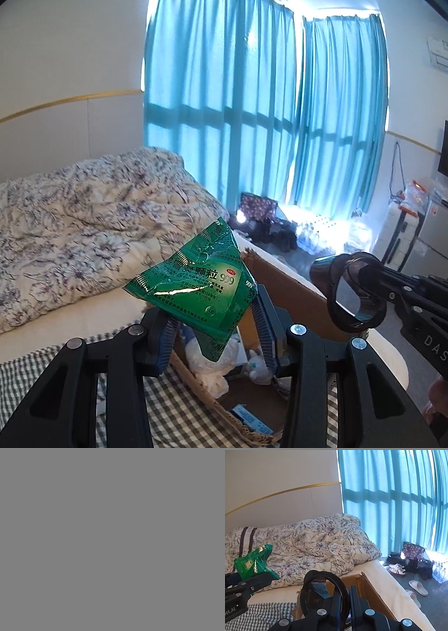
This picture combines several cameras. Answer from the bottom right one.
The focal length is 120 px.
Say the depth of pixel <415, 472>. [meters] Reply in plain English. Measured from the camera, pixel <415, 472> is 1.301 meters away.
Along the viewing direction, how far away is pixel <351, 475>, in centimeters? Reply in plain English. Pixel <351, 475> is at a depth of 127.1 centimeters.
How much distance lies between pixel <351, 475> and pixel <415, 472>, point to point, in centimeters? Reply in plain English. The real-world distance between pixel <351, 475> and pixel <415, 472> is approximately 98.8 centimeters.
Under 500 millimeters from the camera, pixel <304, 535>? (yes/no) no
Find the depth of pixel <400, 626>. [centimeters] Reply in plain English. Pixel <400, 626> appears at a camera distance of 5.3 centimeters.
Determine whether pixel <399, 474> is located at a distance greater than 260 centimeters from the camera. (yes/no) no
